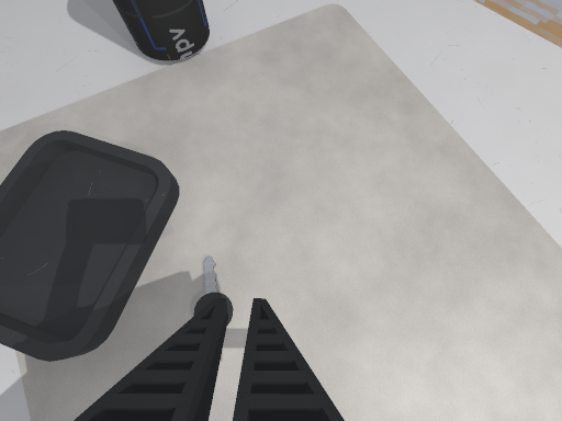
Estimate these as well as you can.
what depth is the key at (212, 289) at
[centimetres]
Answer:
17 centimetres
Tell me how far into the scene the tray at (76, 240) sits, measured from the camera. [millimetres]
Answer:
183 millimetres
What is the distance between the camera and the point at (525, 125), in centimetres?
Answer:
23 centimetres
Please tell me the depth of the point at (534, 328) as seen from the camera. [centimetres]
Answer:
17 centimetres
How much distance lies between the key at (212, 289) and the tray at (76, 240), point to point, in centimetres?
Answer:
10 centimetres
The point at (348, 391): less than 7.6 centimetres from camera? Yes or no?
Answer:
no
